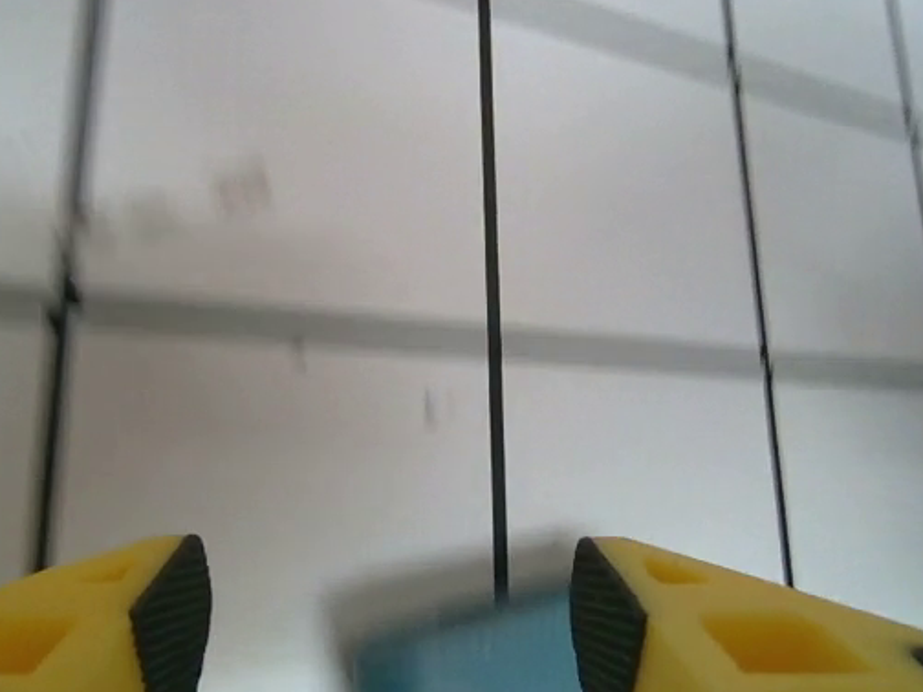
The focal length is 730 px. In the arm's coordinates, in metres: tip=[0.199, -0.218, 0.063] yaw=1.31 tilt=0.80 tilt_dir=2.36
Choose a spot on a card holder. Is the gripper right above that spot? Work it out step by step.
Card holder: at (466, 678)
Where the gripper would land: (250, 529)
Error right in the image ≈ 0.049 m
Error up in the image ≈ -0.033 m
Image right, in the arm's axes = (cos(yaw), sin(yaw)) = (cos(1.31), sin(1.31)) = (0.258, 0.966)
Image up, in the arm's axes = (-sin(yaw), cos(yaw)) = (-0.966, 0.258)
Move = error right · image right + error up · image up = 0.049 · (0.258, 0.966) + (-0.033) · (-0.966, 0.258) = (0.045, 0.039) m
New position = tip + move = (0.199, -0.218) + (0.045, 0.039) = (0.244, -0.179) m
Distance to move = √(0.045² + 0.039²) = 0.060 m
Lined up (within 0.02 m)? 0.060 ≥ 0.02, so no
